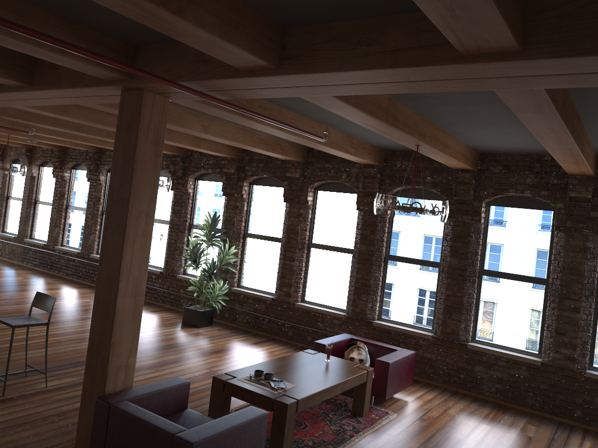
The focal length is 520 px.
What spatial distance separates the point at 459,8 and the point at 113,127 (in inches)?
247

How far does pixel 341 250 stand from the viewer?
869 centimetres

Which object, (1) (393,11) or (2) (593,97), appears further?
(2) (593,97)

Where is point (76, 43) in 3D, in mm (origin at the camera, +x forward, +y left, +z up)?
(3726, 1605, 1130)

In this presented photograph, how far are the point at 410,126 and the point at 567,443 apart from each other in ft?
13.2

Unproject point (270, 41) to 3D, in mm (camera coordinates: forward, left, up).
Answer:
(3235, 177, 995)

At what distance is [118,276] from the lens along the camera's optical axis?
421 cm

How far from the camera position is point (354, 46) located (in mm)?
3035

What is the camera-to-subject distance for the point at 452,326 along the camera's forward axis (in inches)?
292

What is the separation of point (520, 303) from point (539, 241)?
0.90 metres

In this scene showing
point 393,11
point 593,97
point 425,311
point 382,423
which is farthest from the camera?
point 425,311

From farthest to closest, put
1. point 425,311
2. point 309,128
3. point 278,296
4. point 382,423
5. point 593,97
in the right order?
point 278,296
point 425,311
point 309,128
point 382,423
point 593,97

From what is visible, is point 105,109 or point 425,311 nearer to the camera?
point 105,109

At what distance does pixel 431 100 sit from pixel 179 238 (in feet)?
23.5

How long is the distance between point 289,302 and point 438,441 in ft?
13.0

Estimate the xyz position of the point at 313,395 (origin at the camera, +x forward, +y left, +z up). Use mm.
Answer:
(4881, -140, -1843)

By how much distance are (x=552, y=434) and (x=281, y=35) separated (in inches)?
222

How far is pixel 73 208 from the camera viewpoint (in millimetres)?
12965

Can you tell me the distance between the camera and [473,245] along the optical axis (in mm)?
7385

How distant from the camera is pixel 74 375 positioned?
6124 millimetres

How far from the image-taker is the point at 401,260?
8094 millimetres

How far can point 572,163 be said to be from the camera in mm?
5686

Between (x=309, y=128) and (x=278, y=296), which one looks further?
(x=278, y=296)
